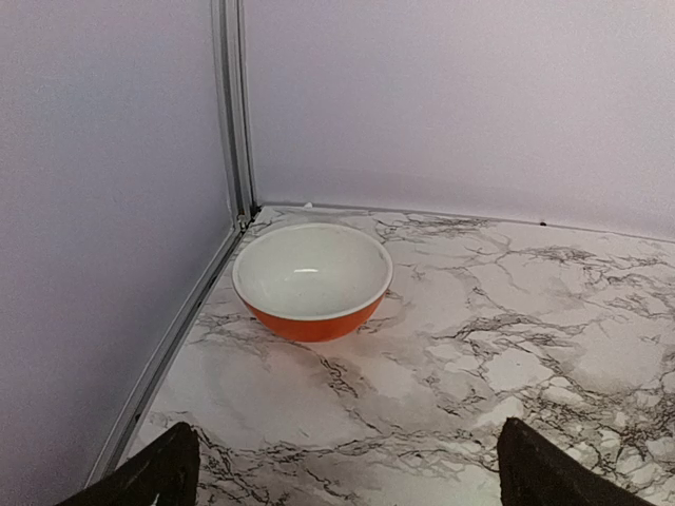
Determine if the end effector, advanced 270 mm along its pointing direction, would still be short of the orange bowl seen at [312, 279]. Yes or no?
No.
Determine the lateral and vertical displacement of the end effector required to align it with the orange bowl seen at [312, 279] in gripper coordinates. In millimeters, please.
Move 28 mm left and 52 mm down.
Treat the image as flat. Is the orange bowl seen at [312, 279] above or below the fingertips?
The orange bowl seen at [312, 279] appears above the fingertips in the image.
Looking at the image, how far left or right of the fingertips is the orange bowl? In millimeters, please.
Approximately 28 mm left.
